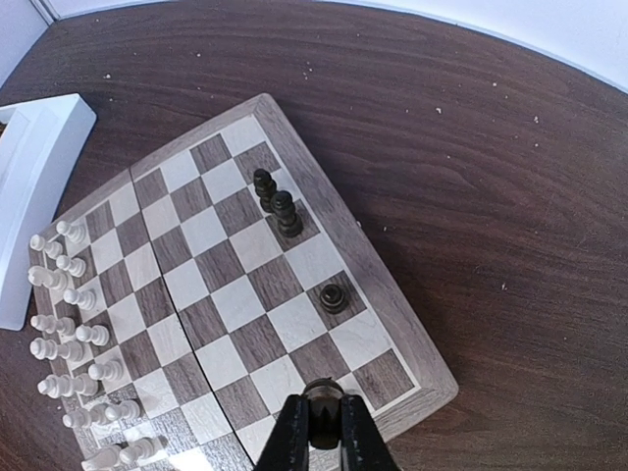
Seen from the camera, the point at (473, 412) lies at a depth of 20.3cm.
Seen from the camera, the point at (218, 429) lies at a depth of 18.9cm.
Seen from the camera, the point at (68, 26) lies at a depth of 43.6cm.
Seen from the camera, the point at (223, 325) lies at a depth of 21.4cm.
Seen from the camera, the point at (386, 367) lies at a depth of 19.9cm.
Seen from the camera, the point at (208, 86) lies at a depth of 32.2cm.
